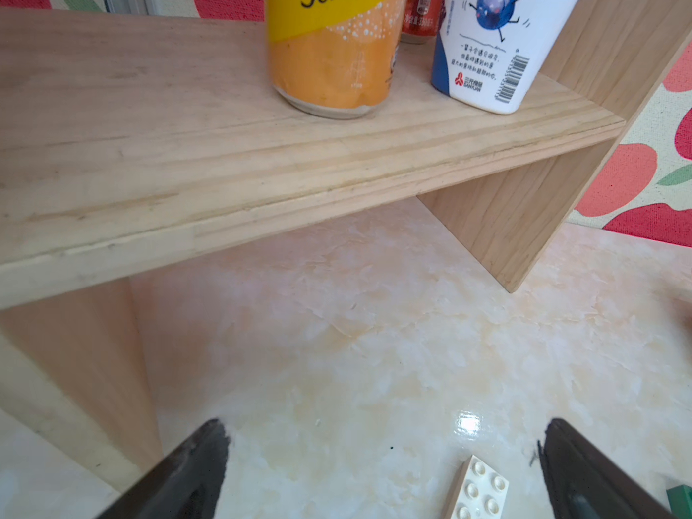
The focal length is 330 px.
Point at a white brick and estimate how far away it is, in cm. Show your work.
Pixel: (476, 505)
Edges: (449, 500), (501, 516)
Size in pixels = √((501 - 449)² + (516 - 500)²) = 54 px
Physical size ≈ 3.7 cm
Distance = focal length × physical size / size in pixels = 330 × 3.7 / 54 = 22.6 cm
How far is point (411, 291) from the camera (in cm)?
38.9
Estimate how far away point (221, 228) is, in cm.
11.4
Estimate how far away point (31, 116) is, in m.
0.126
